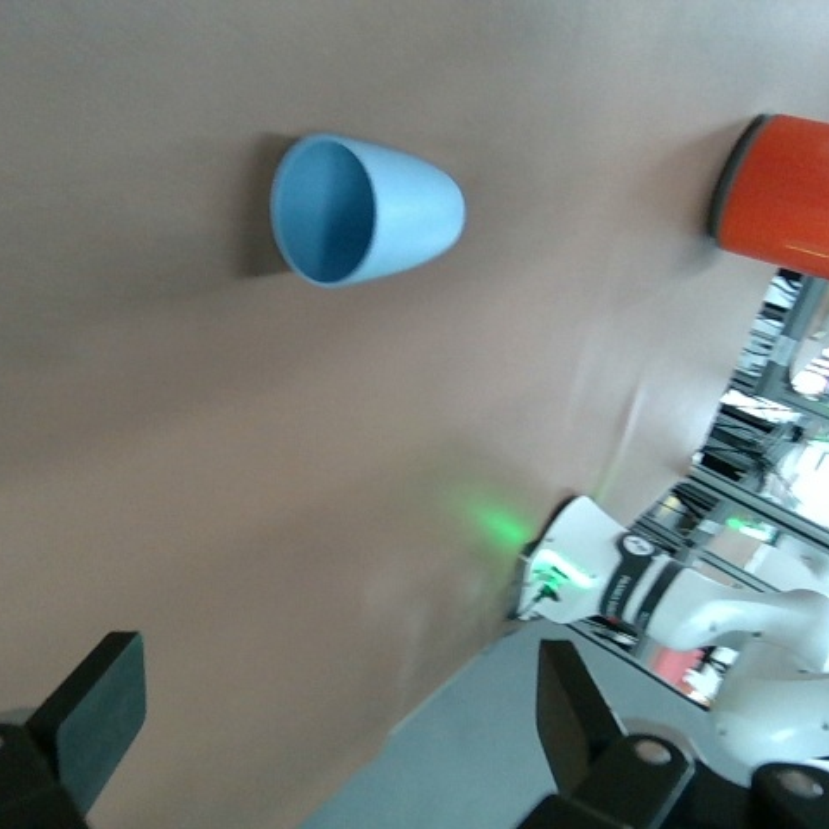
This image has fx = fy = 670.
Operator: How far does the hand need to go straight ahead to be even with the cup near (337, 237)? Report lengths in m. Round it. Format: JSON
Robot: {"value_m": 0.24}
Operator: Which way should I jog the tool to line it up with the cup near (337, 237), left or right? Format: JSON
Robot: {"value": "left"}
